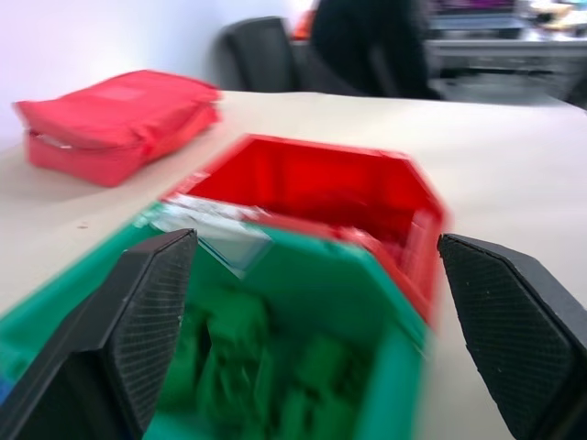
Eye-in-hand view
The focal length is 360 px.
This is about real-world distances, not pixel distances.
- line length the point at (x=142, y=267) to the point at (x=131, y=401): 2.4 cm
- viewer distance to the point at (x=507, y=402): 7.0 cm
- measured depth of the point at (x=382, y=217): 29.3 cm
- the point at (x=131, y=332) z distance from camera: 6.2 cm
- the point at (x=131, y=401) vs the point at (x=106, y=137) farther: the point at (x=106, y=137)
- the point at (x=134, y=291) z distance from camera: 6.4 cm
